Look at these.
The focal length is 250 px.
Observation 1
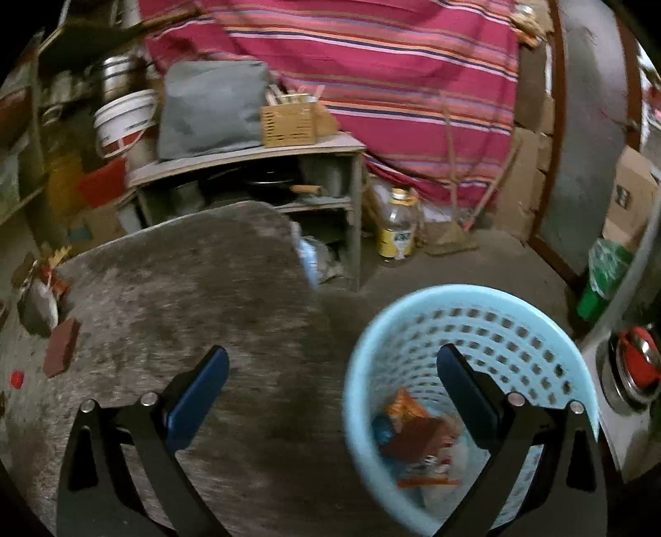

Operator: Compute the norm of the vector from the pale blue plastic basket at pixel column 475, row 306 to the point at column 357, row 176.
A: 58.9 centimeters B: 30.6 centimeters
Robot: A
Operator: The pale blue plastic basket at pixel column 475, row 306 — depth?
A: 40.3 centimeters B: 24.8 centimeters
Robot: B
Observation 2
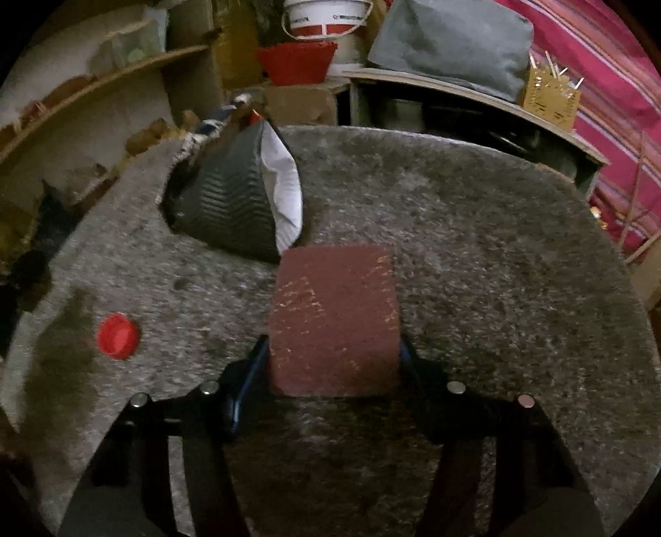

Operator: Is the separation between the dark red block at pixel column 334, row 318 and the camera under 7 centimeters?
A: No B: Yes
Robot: A
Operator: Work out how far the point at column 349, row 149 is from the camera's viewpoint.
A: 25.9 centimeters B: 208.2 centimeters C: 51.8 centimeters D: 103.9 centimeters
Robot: A
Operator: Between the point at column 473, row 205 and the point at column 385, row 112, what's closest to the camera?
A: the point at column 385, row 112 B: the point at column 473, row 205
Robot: B
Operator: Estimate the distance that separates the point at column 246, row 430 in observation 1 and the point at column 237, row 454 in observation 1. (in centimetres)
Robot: 2.0 centimeters
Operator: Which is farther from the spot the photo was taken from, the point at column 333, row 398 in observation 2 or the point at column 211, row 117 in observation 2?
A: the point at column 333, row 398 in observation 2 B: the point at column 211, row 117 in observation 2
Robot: B
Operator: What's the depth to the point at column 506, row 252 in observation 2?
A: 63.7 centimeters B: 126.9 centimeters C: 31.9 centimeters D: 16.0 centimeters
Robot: D
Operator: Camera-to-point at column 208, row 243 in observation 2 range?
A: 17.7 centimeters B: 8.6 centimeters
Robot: A
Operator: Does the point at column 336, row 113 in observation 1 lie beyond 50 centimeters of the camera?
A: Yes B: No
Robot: A
